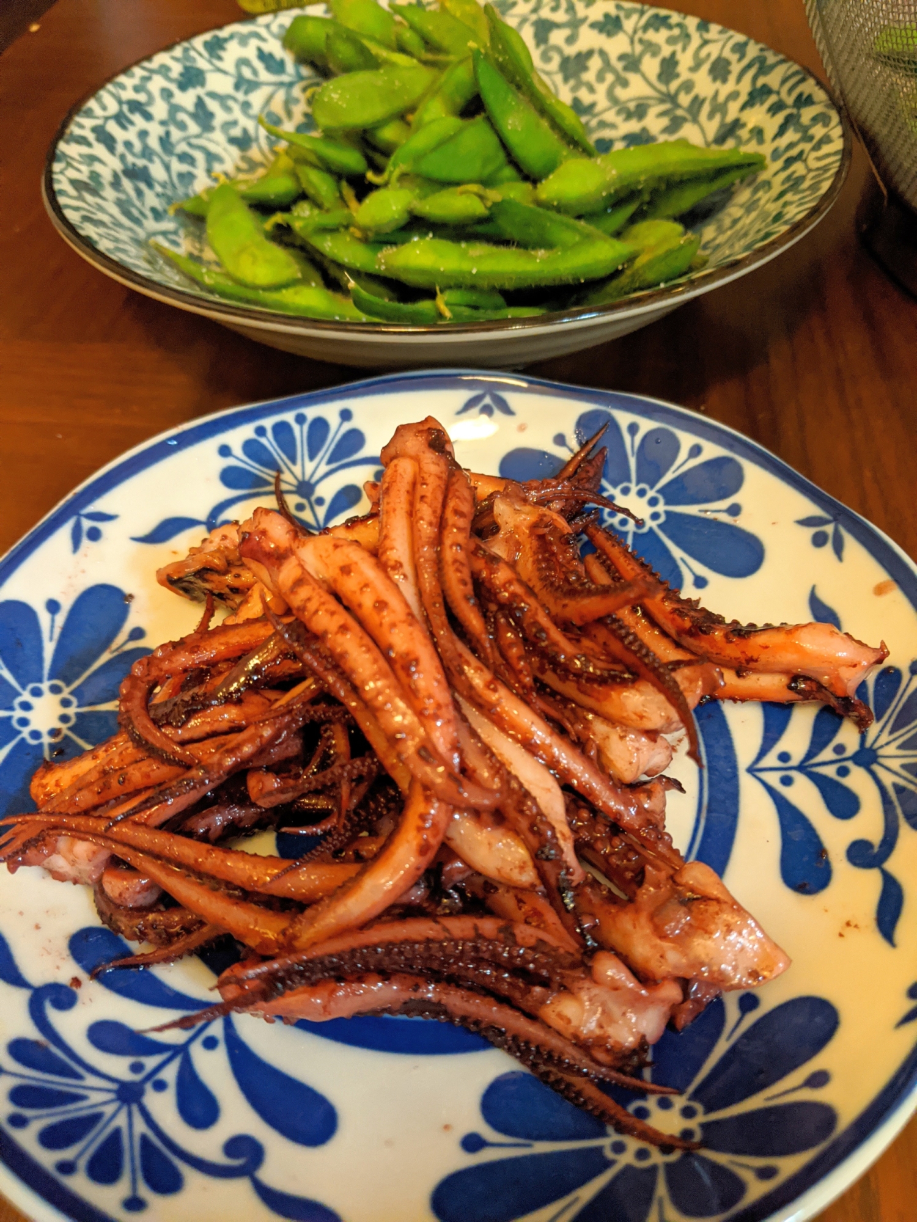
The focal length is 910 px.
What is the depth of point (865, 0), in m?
0.288
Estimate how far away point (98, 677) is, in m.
0.208
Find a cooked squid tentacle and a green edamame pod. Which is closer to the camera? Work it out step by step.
Cooked squid tentacle: at (749, 640), depth ≈ 17.9 cm
Green edamame pod: at (500, 263), depth ≈ 24.5 cm
Comparison: 17.9 < 24.5
Closer: cooked squid tentacle
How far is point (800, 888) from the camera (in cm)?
17.1
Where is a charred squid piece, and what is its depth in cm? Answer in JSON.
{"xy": [468, 1017], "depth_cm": 15.3}
